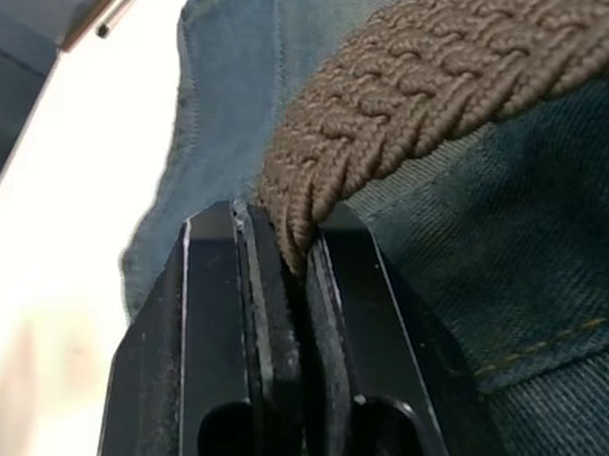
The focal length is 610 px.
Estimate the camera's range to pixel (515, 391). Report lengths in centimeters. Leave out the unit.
9.5

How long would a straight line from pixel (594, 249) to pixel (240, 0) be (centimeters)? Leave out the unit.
25.9

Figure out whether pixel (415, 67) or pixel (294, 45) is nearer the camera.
pixel (415, 67)

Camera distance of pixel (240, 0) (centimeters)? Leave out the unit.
30.9

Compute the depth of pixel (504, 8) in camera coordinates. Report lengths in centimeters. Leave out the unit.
7.1

